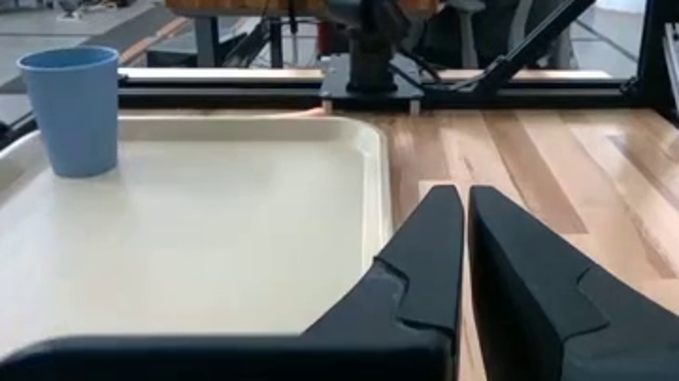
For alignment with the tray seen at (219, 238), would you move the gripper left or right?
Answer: Left.
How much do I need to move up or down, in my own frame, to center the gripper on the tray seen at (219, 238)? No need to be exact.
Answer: Down by 20cm.
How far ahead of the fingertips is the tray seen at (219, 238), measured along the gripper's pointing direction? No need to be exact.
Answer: Roughly 31cm.
